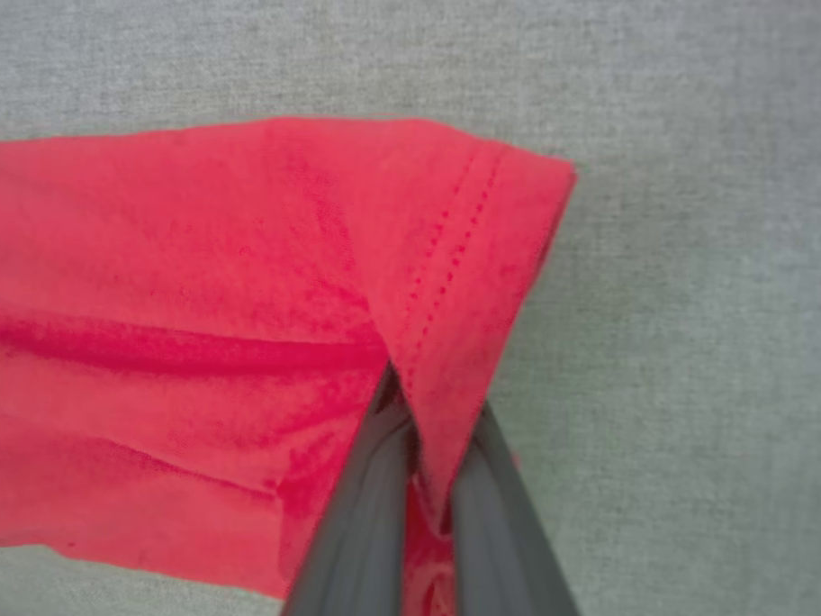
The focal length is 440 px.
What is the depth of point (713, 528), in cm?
11.9
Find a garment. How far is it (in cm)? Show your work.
Position in the image: (143, 298)
Edge pixels: (211, 127), (211, 581)
Size in the image = 581 - 127 = 454 px
True size ≈ 14.6 cm
Distance from the camera = focal length · true size / size in the image = 440 · 14.6 / 454 = 14.1 cm
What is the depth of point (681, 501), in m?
0.12
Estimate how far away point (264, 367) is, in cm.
13.6
